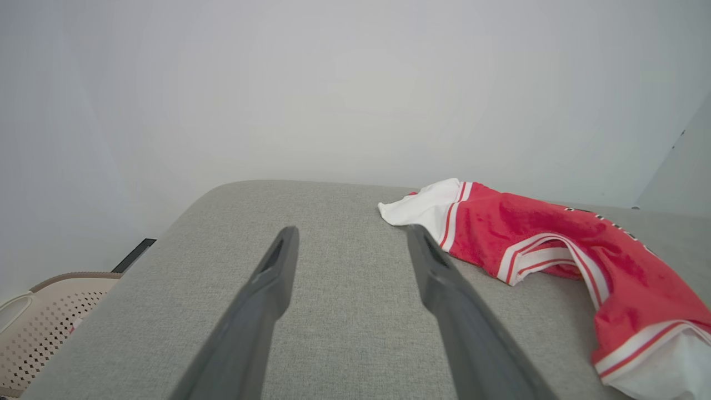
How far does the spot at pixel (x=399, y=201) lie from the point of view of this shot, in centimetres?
42.8 centimetres

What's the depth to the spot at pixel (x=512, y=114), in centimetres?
57.7 centimetres

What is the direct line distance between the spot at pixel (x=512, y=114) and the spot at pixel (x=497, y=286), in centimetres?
43.0 centimetres

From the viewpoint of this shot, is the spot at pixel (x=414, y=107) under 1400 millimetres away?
yes

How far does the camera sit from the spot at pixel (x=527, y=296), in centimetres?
28.7 centimetres

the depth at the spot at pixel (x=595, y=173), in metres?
0.644 metres

